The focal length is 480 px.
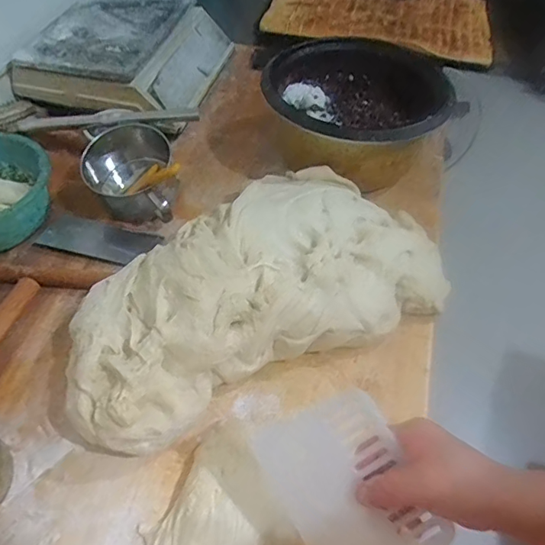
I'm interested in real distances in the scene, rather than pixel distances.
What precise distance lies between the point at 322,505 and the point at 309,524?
0.020 meters

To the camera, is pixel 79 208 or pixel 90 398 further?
pixel 79 208

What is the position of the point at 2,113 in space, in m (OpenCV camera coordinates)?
(-0.456, -0.269, 0.816)

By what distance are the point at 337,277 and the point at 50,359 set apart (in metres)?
0.381

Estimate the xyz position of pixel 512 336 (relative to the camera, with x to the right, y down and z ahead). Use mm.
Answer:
(1052, 283, 2116)

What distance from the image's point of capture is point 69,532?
49.2cm

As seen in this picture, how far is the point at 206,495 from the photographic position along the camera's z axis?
1.622 feet

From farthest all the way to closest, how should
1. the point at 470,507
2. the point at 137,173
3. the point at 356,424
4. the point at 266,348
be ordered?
1. the point at 137,173
2. the point at 266,348
3. the point at 356,424
4. the point at 470,507

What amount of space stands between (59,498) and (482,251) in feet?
6.039

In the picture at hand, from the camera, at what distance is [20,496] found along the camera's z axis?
0.511 metres

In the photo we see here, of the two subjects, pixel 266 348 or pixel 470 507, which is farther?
pixel 266 348

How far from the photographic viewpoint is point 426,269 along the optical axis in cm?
68.4

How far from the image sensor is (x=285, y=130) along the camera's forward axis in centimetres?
77.3

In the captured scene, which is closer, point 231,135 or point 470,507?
point 470,507

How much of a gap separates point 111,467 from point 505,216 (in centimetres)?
169.1

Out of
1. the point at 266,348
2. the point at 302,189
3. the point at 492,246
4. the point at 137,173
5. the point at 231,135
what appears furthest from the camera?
the point at 492,246

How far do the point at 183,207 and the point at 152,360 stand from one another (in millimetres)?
342

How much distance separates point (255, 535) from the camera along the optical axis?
0.474 metres

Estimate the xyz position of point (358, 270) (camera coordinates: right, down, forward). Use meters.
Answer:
(0.112, -0.002, 0.628)

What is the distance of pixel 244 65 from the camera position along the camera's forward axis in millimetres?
1033

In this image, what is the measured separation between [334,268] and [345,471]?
26.1cm

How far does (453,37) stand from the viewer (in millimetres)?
1063

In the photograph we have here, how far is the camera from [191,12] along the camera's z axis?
94.0 centimetres
